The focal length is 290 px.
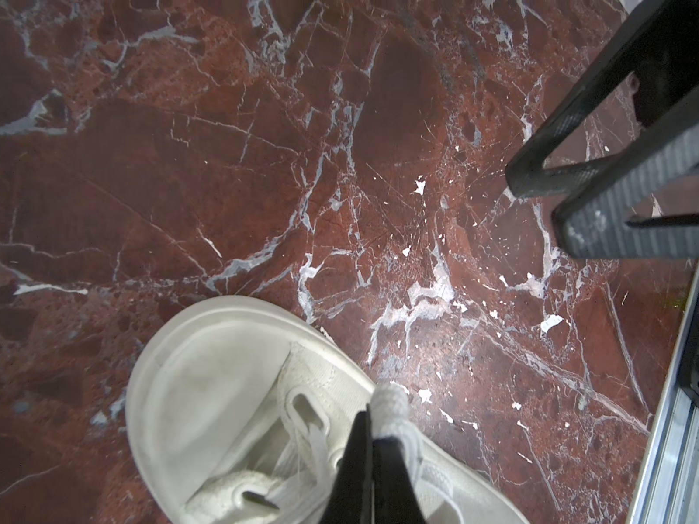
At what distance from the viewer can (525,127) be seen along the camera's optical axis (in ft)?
0.875

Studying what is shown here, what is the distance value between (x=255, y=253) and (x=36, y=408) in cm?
11.7

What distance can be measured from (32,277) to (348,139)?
0.186m

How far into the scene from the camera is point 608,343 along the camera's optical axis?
25.6cm

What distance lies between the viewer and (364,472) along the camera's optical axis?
0.069 metres

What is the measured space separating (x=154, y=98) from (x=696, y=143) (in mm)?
237

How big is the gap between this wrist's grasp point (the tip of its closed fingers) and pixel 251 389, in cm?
5.8

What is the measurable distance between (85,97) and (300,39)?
13.3cm

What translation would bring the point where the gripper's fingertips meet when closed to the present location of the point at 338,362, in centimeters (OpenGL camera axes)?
(-1.2, 0.4, -5.4)

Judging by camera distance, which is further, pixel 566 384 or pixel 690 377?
pixel 690 377

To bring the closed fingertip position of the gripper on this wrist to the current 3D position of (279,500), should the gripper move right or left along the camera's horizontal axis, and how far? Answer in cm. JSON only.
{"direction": "left", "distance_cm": 3.5}

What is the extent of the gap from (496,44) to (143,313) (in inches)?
13.78

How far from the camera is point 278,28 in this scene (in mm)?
211

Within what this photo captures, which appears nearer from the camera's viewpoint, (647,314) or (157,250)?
(157,250)

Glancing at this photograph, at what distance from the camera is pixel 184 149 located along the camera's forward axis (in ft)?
0.601

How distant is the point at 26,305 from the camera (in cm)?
15.4

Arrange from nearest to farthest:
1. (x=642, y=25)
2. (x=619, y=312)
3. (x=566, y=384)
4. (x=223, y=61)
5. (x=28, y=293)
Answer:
(x=642, y=25), (x=28, y=293), (x=223, y=61), (x=566, y=384), (x=619, y=312)

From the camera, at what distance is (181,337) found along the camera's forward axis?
127mm

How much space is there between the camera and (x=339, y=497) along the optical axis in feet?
0.207

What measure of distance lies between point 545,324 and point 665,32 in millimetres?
199

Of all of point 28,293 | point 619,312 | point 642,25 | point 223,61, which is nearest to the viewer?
point 642,25

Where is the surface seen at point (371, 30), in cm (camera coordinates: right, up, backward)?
(1.8, 17.2, -23.3)

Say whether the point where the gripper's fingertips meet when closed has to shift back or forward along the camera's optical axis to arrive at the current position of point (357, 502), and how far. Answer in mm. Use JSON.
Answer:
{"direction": "back", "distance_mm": 33}

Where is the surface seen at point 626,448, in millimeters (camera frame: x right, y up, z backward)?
(248, -156, -244)

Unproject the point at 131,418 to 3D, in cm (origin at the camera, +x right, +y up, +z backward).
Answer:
(-8.4, -5.7, -12.3)

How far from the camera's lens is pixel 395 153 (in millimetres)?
223
